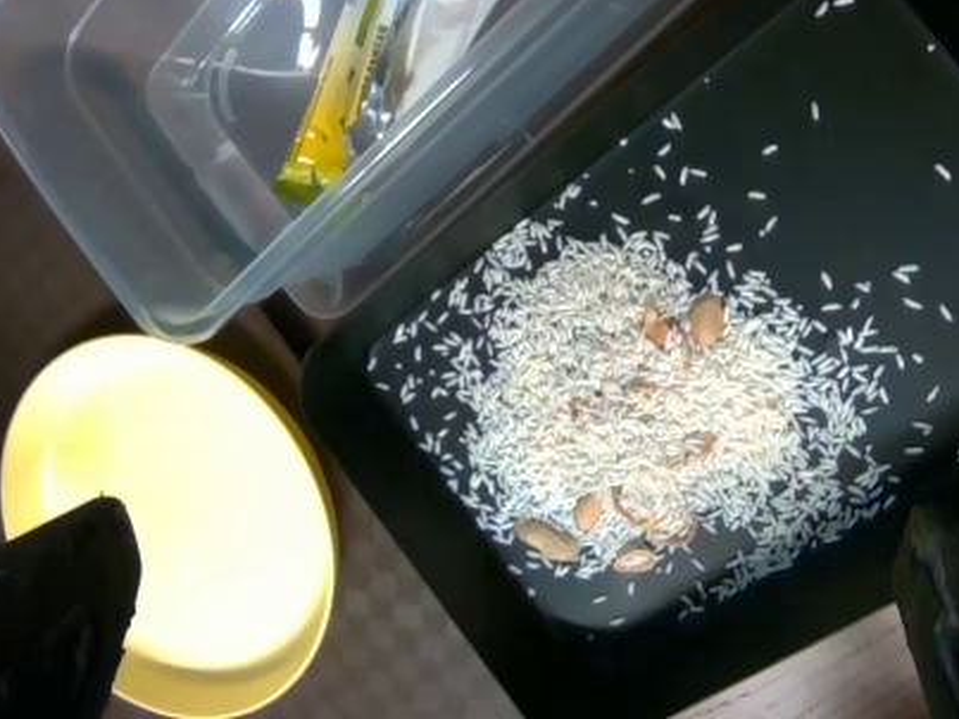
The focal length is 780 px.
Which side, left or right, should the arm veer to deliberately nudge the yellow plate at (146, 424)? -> left
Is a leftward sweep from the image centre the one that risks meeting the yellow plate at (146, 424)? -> yes
